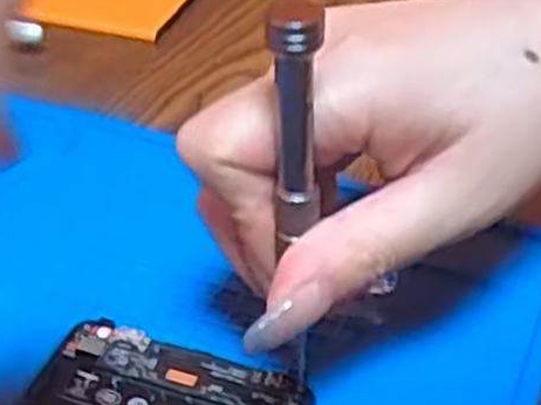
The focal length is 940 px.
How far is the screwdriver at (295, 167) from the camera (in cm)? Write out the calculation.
Edge pixels: (295, 0), (295, 377)
Real size across the view ≈ 8.7 cm
Size in the image = 377 - 0 = 377 px
Depth = focal length · real size / size in the image = 940 · 8.7 / 377 = 21.7 cm
